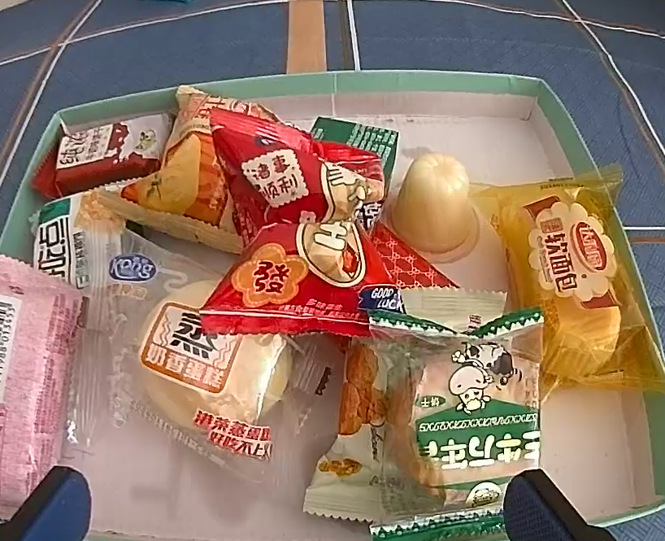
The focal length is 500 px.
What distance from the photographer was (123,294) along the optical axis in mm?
158

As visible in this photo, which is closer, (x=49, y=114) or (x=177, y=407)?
(x=177, y=407)

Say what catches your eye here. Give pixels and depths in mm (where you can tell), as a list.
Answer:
- yellow cake packet (573, 280): 171 mm
- jelly cup (435, 202): 205 mm
- pink packet (4, 377): 145 mm
- green-and-white packet (455, 418): 144 mm
- clear-wrapped bun (215, 365)
- teal-rimmed tray (487, 124): 273 mm

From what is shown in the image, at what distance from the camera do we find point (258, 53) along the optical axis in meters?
0.317

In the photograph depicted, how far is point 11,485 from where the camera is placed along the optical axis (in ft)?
0.451

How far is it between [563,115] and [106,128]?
0.249 metres

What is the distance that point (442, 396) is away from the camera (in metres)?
0.145

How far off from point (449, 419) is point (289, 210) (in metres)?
0.080

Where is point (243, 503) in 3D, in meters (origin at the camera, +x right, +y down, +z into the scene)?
(-0.032, 0.087, 0.169)

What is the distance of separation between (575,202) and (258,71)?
215mm

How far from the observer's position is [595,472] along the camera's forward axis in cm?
16.9

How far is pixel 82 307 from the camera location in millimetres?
175

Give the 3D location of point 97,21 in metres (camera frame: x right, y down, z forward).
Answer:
(-0.203, -0.230, 0.372)

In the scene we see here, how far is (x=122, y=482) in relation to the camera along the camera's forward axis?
17.3 centimetres

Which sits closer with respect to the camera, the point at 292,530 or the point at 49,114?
the point at 292,530

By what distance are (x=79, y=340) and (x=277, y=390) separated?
0.249 ft

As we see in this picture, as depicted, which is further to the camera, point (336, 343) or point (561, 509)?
point (336, 343)

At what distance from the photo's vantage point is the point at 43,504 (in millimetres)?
71
